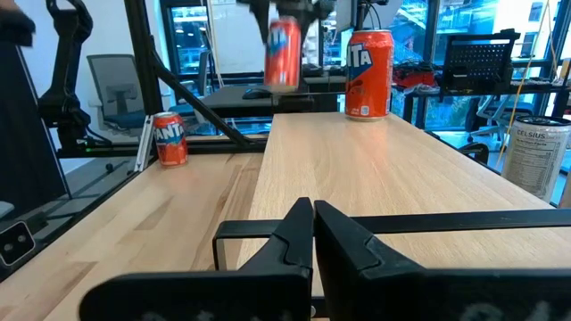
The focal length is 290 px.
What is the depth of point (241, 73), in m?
3.356
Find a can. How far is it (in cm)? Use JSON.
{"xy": [371, 45], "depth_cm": 38.2}
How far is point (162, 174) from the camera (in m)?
0.649
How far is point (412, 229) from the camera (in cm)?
16.0
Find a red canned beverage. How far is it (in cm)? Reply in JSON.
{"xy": [169, 129], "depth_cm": 67.2}
